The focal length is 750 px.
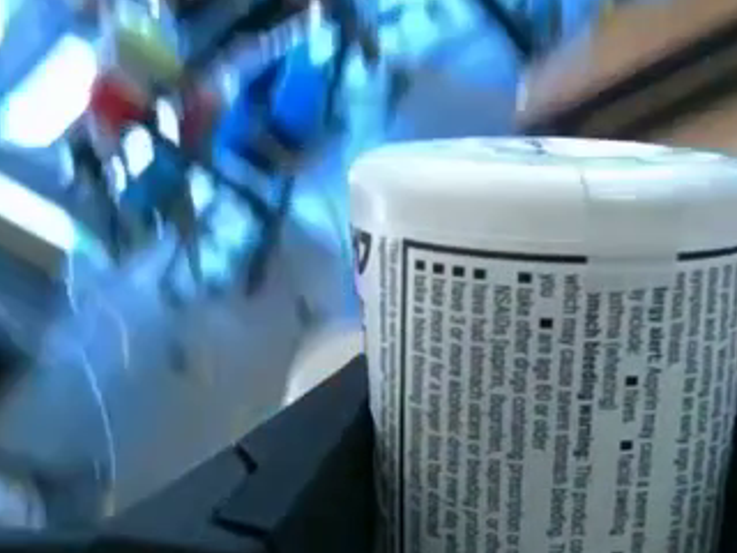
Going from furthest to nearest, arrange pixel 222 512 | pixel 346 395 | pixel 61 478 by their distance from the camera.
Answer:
pixel 61 478 → pixel 346 395 → pixel 222 512

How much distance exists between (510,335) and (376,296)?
1.7 cm

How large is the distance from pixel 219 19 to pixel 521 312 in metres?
2.93

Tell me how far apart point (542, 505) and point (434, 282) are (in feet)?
0.09

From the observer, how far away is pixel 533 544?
7.8cm

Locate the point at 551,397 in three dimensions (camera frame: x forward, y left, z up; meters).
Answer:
(0.074, -0.019, -0.012)

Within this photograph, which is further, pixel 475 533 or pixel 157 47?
pixel 157 47

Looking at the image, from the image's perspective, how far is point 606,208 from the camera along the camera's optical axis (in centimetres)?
7.0

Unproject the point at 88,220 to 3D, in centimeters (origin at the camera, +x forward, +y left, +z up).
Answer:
(346.4, 122.4, 25.0)

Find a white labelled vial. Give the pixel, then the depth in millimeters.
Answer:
(556, 406), 74 millimeters

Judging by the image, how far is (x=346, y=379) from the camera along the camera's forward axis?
0.10 metres

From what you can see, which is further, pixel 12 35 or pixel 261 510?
pixel 12 35

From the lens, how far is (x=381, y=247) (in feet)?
0.27

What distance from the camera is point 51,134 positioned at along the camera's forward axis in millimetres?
3335

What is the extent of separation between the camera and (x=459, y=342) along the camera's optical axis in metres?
0.08

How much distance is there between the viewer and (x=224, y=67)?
2.87 meters

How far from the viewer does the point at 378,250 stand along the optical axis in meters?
0.08
